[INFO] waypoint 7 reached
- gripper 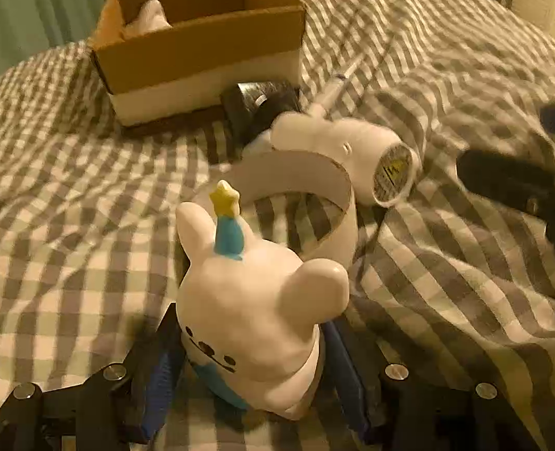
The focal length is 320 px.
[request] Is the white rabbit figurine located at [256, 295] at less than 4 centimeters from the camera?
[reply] no
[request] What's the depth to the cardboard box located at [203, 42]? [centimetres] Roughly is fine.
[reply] 23 centimeters
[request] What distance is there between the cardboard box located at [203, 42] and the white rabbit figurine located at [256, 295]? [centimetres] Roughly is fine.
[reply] 23 centimeters
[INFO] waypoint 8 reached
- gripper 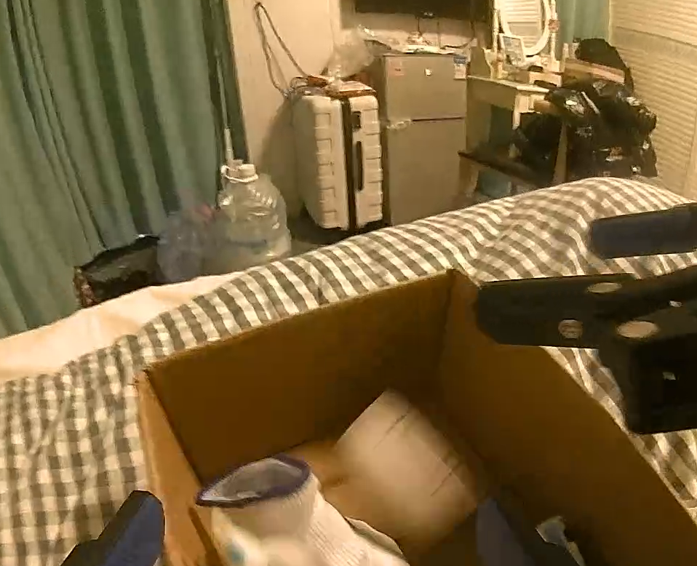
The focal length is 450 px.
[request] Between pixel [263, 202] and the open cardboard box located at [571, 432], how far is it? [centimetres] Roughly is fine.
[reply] 148 centimeters
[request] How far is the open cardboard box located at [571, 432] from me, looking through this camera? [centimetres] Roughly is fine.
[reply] 19 centimeters
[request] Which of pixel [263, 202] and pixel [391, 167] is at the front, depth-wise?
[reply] pixel [263, 202]
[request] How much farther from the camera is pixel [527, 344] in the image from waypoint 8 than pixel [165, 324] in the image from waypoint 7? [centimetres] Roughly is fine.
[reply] 3 centimeters
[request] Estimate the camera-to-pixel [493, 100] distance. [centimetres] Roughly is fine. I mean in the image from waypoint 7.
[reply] 17 centimeters
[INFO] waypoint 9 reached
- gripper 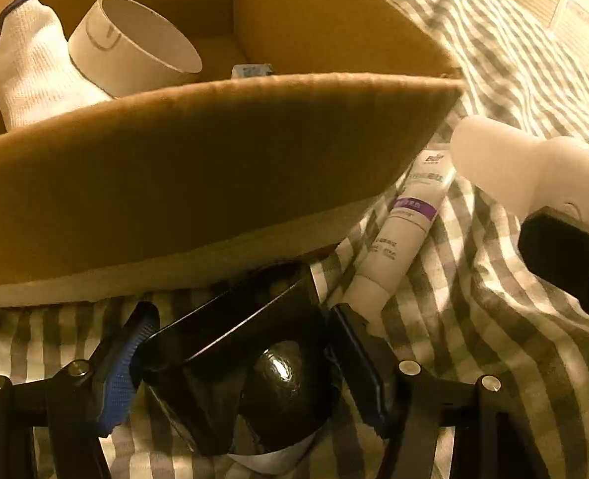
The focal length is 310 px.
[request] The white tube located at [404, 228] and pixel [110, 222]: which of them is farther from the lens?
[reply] the white tube located at [404, 228]
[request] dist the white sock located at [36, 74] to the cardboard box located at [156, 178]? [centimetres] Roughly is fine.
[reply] 13 centimeters
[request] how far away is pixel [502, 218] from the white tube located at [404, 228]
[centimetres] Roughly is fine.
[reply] 6 centimeters
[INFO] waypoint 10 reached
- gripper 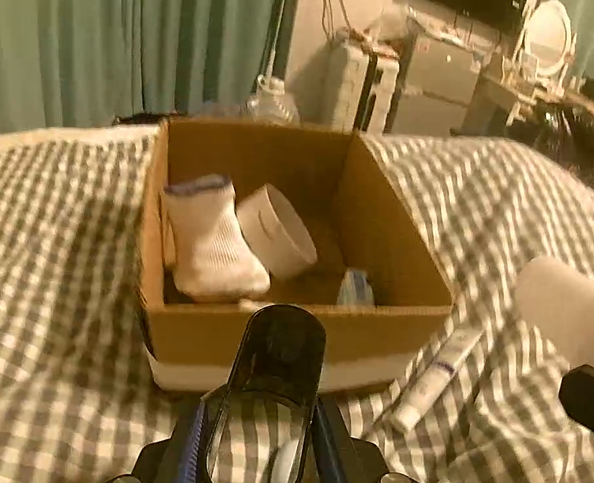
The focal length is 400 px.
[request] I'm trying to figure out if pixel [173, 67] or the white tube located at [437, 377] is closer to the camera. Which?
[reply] the white tube located at [437, 377]
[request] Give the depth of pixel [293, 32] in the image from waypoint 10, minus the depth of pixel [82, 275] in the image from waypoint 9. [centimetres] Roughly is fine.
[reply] 199 centimeters
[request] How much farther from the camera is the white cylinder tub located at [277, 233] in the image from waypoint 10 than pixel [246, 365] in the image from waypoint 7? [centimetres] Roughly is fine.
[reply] 24 centimeters
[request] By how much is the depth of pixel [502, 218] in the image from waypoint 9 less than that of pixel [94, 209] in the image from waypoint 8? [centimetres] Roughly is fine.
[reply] 178 centimeters
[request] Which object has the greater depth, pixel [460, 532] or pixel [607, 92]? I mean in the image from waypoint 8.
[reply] pixel [607, 92]
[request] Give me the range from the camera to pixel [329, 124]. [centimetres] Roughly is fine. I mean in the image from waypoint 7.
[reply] 18 centimeters
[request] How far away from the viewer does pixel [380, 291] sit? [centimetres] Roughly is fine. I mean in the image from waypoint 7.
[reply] 13 centimeters
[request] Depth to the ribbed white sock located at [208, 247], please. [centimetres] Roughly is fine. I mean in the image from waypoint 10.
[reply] 30 centimeters
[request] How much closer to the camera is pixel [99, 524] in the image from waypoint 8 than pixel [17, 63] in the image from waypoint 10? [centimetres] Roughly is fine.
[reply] 71 centimeters
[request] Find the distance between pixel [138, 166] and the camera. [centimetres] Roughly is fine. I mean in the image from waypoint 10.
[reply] 44 centimeters
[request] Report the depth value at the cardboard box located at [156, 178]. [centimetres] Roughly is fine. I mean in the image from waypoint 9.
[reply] 5 centimeters
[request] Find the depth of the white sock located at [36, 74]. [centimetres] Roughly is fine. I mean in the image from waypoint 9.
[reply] 9 centimeters
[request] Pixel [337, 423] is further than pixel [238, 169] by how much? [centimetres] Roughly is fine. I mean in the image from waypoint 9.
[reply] 5 centimeters
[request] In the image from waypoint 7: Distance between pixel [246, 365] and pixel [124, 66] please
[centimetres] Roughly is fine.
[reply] 25 centimeters
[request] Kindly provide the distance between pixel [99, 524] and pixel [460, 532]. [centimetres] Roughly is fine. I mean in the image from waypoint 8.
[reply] 22 centimeters
